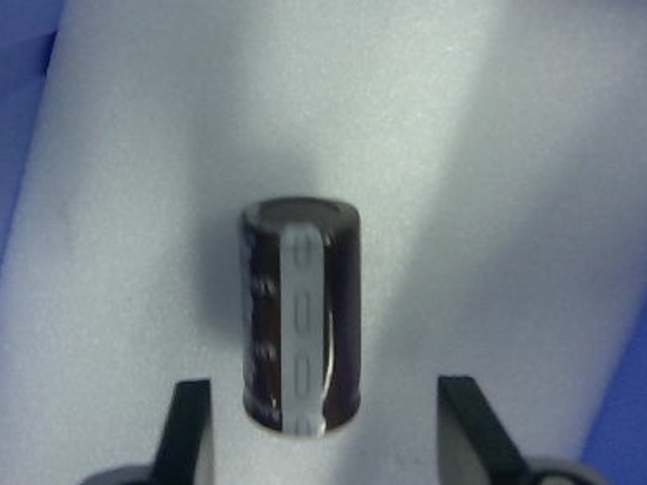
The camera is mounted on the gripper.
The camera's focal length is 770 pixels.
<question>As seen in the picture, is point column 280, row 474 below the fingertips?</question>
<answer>yes</answer>
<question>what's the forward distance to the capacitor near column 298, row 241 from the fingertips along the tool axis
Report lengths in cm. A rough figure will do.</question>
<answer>3 cm</answer>
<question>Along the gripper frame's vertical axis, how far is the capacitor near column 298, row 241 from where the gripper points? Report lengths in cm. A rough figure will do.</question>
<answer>up by 3 cm</answer>
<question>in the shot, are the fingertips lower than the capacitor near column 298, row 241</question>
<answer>yes</answer>
